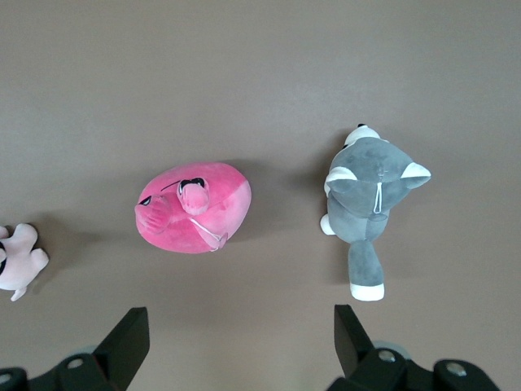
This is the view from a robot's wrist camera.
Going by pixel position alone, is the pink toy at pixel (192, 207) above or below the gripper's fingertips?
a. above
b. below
a.
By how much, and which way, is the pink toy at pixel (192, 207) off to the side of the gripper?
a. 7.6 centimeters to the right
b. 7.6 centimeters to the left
b.
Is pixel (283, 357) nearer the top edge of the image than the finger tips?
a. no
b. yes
a.
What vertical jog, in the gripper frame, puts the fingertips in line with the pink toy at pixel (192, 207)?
1.8 centimeters up.
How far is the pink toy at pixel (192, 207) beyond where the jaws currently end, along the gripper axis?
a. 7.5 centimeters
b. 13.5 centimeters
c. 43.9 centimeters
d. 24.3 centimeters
d.
